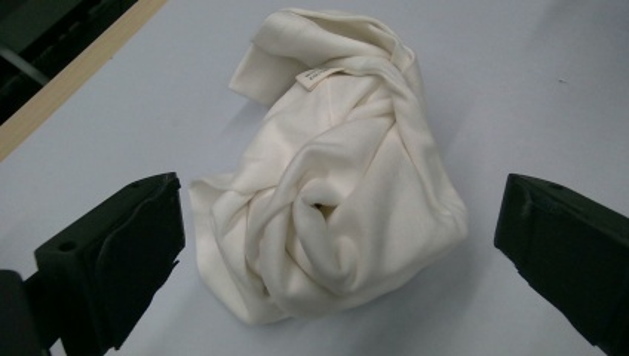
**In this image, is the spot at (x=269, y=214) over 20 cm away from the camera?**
No

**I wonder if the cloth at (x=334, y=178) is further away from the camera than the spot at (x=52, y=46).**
No

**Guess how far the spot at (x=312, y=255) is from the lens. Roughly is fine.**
It's 0.12 m away.

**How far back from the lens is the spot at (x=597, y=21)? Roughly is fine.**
It's roughly 0.21 m from the lens.

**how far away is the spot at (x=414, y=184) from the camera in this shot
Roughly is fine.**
About 0.14 m from the camera.

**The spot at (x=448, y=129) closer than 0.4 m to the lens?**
Yes

